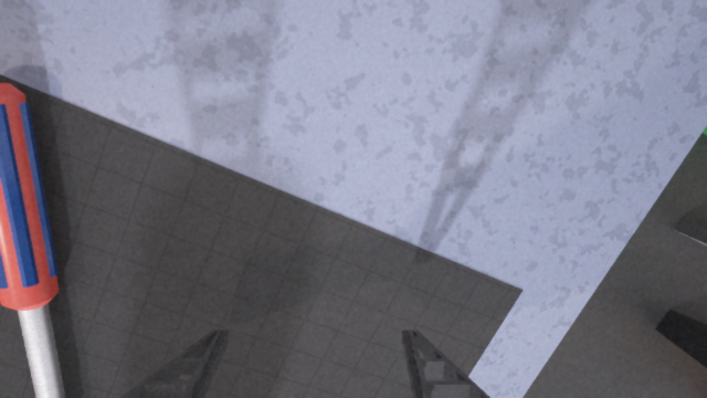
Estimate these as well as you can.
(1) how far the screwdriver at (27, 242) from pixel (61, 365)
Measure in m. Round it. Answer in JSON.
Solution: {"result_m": 0.06}
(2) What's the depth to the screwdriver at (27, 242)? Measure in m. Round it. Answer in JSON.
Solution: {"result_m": 0.13}
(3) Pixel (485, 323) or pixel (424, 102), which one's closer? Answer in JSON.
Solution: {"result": "pixel (424, 102)"}
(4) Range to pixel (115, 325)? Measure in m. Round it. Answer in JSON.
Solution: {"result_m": 0.16}
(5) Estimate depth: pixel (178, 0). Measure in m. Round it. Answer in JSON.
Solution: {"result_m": 0.13}
